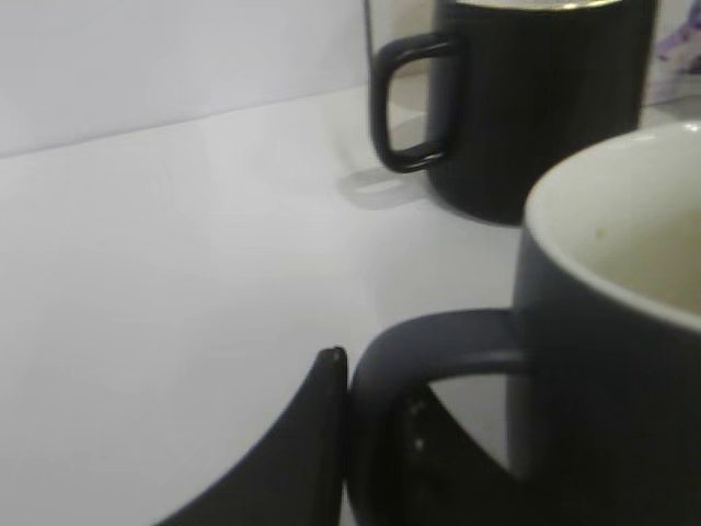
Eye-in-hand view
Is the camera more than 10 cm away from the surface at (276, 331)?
yes
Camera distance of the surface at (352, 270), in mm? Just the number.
213
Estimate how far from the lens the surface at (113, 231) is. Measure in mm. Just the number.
254
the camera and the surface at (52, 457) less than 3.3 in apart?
no
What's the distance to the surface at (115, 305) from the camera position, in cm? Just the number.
21.2
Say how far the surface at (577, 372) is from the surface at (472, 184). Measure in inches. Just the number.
6.0
